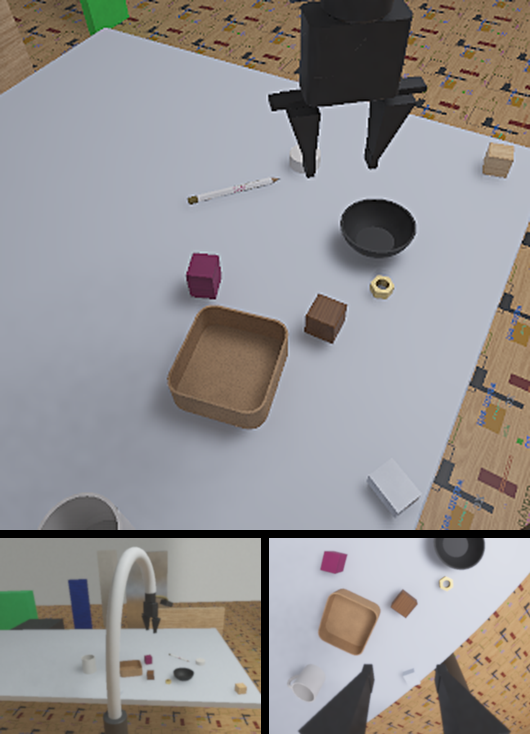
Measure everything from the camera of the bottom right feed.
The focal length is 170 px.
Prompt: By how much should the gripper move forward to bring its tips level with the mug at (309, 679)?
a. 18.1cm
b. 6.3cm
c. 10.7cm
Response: a.

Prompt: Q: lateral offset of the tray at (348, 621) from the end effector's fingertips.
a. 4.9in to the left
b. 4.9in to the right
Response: a.

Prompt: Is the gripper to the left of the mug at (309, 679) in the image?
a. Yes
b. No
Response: b.

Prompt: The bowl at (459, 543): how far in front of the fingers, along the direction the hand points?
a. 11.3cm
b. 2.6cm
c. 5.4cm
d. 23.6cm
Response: d.

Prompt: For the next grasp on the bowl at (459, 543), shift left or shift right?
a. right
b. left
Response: a.

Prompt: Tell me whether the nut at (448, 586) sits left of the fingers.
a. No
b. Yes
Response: a.

